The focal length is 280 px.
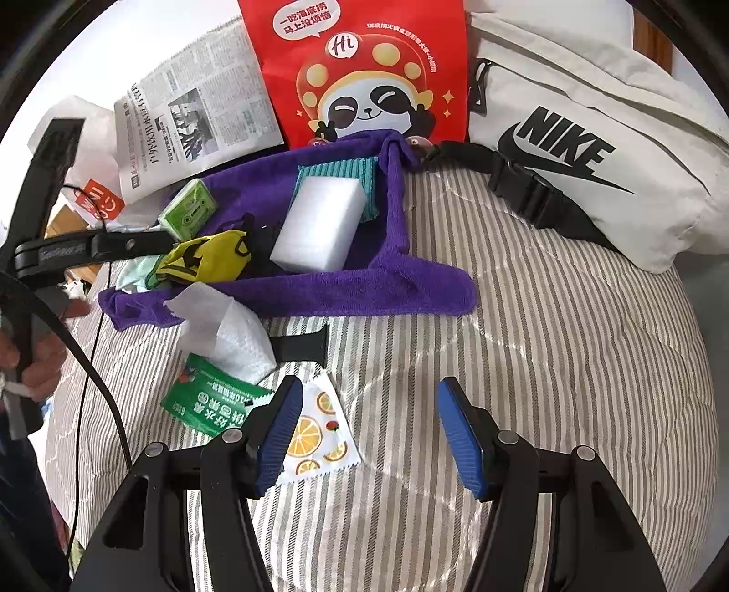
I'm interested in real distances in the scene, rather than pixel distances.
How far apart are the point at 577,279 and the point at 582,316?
36 mm

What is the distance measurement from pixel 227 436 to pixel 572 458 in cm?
10.7

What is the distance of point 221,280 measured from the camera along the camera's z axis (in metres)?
0.206

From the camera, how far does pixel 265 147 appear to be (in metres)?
0.306

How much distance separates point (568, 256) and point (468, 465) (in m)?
0.215

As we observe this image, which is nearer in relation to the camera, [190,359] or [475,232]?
[190,359]

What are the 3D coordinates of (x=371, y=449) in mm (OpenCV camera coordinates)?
(1, 83, 153)

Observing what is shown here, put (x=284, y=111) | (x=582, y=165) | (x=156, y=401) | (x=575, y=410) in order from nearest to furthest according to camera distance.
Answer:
(x=575, y=410) → (x=582, y=165) → (x=156, y=401) → (x=284, y=111)

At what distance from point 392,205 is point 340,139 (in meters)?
0.152

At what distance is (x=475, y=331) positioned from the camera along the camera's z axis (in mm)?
182

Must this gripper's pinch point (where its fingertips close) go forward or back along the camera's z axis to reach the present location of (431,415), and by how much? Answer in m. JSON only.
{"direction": "forward", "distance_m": 0.028}

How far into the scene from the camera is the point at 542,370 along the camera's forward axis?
0.516ft

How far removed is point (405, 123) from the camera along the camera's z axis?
26.6 cm

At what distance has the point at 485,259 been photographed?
0.212 meters

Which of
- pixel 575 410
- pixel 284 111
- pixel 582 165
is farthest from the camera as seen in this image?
pixel 284 111

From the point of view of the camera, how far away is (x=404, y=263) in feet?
0.557

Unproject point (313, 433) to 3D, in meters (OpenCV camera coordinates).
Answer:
(-0.035, 0.077, 0.160)

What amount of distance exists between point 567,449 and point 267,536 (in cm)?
19.7

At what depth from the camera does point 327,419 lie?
0.166 metres

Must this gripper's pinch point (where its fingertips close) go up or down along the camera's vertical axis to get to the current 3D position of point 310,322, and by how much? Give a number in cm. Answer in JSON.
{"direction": "up", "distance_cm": 2.7}

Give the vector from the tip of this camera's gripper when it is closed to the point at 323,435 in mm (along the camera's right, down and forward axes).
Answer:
(-30, 41, 31)

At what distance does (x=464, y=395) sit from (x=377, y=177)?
24.6cm

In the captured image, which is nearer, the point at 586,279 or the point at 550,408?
the point at 550,408

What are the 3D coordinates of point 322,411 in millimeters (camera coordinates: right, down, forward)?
(-30, 65, 169)

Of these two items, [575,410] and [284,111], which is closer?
[575,410]

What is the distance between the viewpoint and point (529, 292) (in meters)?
0.189

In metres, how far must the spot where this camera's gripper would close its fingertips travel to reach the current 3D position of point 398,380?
0.047
